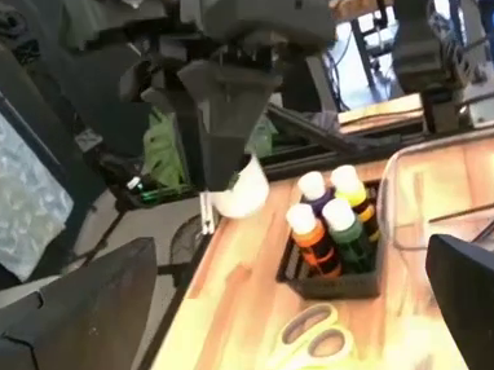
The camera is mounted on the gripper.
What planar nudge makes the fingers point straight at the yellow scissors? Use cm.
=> 4.1 cm to the right and 24.1 cm down.
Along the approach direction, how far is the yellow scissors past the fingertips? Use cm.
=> About 26.5 cm.
